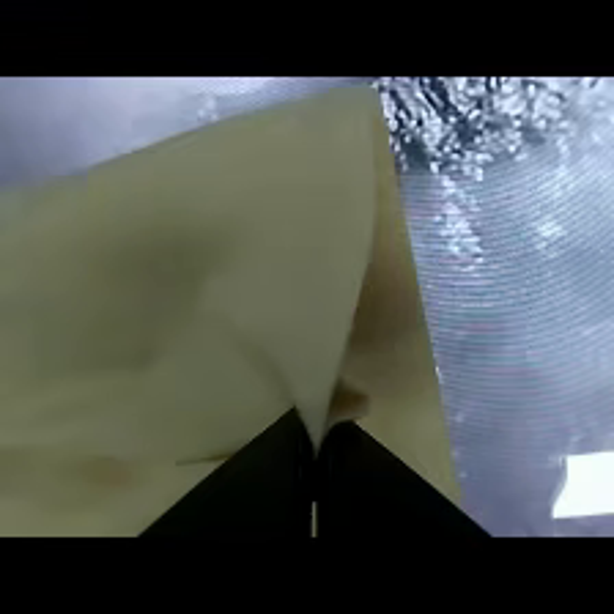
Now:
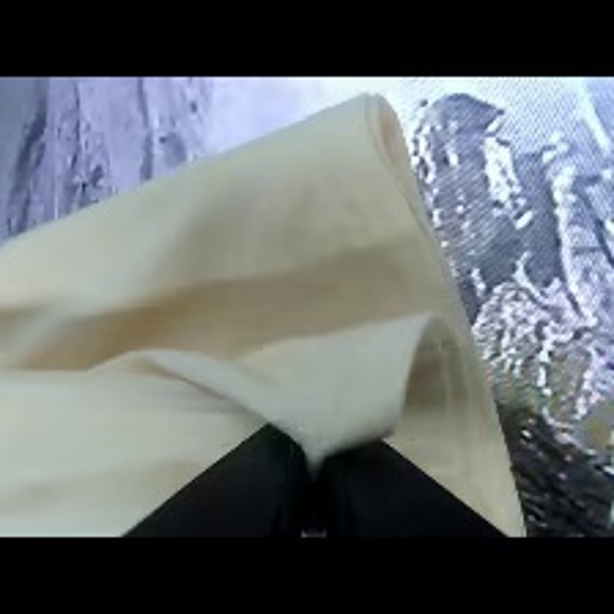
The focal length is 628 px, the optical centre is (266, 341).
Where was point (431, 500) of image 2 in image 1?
on the gripper
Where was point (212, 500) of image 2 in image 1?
on the gripper
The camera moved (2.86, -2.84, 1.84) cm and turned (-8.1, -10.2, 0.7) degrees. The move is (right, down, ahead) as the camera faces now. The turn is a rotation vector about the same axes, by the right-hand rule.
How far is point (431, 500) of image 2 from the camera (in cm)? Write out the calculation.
In image 1: it moves with the camera, so can't triangulate
Estimated depth ≈ 11.6 cm
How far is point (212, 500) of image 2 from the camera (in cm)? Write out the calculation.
In image 1: it moves with the camera, so can't triangulate
Estimated depth ≈ 11.4 cm
